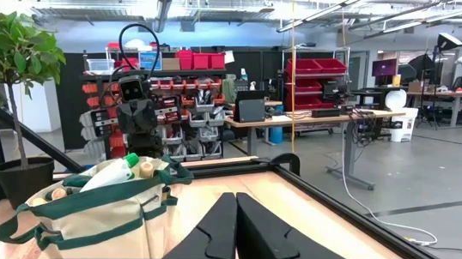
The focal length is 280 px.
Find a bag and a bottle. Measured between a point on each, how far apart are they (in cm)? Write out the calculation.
Bag: pixel (106, 223), depth ~ 30.8 cm
Bottle: pixel (115, 174), depth ~ 31.3 cm
Gap across the image ~ 5.5 cm
Depth gap = 31.3 - 30.8 = 0.5 cm
Straight-line distance = sqrt(gap across the image**2 + depth gap**2) = sqrt(5.5**2 + 0.5**2) = 5.5 cm
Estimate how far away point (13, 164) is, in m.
0.651
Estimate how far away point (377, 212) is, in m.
2.252
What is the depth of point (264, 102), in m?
2.288
